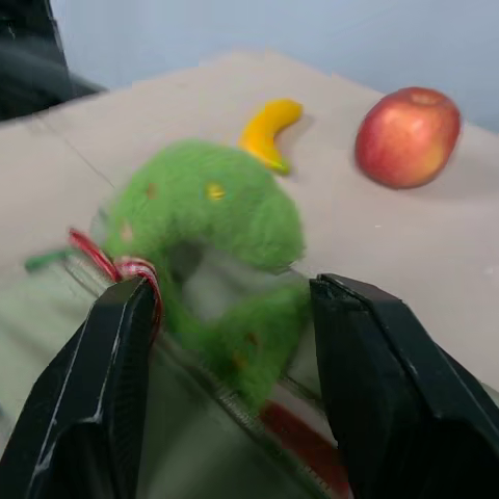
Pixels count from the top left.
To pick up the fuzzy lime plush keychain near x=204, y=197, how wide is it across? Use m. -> ~0.063 meters.
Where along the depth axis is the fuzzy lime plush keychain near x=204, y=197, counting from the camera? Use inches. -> ~4.3 inches.
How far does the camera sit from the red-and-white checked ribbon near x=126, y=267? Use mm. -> ~110 millimeters.
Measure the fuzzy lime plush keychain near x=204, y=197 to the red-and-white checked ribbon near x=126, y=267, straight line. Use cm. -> ~2.8 centimeters.
